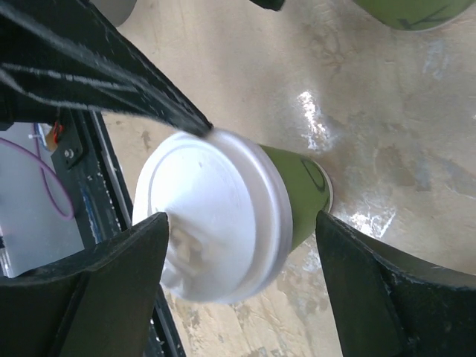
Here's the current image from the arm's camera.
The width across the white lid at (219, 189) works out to 2.4 inches.
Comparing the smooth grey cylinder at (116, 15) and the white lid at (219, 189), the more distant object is the smooth grey cylinder.
